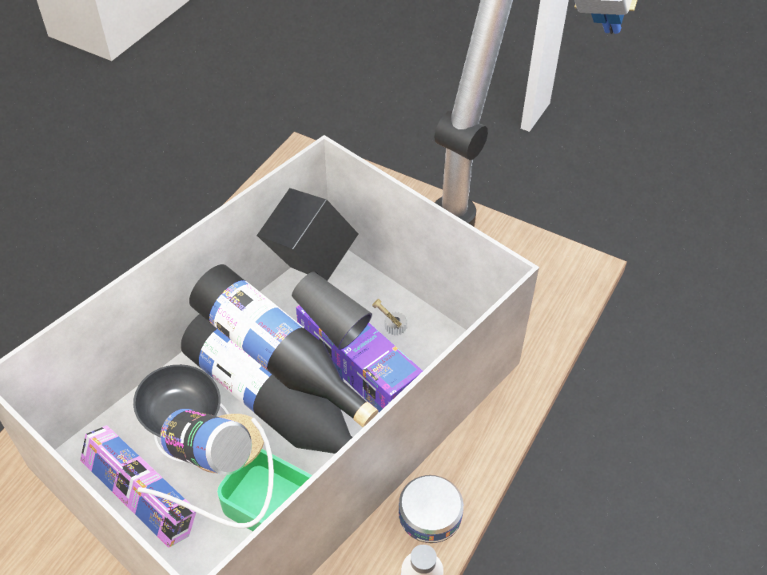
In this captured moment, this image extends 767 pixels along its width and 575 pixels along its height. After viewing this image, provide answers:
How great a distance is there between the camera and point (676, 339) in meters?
2.310

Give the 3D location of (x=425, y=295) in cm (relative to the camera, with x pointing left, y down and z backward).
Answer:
(-6.6, 1.2, -143.4)

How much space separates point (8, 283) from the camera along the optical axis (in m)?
2.419

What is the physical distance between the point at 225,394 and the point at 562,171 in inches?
65.50

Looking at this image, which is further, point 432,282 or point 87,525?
point 432,282

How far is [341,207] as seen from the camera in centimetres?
145.4

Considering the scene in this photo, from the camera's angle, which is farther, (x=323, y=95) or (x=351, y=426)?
(x=323, y=95)

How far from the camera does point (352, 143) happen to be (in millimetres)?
2794

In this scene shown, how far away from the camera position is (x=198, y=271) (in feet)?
4.286

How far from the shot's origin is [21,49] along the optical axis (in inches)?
122.08

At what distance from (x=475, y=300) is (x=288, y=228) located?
298 mm

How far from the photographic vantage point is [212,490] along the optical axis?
1.231 meters

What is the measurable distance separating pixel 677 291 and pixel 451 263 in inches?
50.45

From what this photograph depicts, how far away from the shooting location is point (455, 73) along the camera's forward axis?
3027 millimetres

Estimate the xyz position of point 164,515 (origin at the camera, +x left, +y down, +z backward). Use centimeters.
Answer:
(27.8, 29.0, -115.0)

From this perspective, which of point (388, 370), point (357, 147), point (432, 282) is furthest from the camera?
point (357, 147)

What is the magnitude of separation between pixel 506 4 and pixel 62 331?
74.9cm
